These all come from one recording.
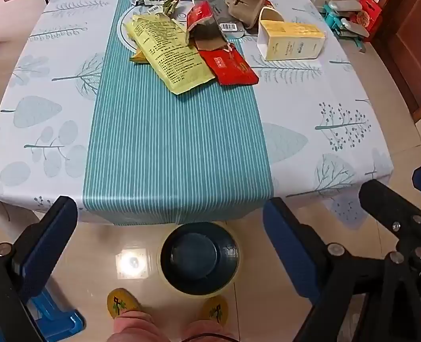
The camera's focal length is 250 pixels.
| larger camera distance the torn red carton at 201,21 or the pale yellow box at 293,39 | The pale yellow box. |
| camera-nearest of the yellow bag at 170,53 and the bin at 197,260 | The yellow bag. |
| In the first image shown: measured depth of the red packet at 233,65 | 32.5 centimeters. |
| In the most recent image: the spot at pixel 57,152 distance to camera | 27.0 centimeters. |
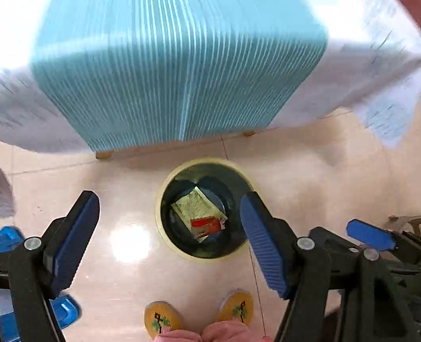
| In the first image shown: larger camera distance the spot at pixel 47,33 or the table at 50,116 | The spot at pixel 47,33. |
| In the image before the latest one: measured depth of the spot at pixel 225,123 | 31.7 centimeters. |
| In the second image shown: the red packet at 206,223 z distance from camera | 72.0 centimeters. |
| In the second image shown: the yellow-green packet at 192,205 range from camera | 72.0 centimeters. |
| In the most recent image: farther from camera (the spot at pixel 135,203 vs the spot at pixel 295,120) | The spot at pixel 135,203. |
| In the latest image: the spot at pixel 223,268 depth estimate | 72.4 centimeters. |
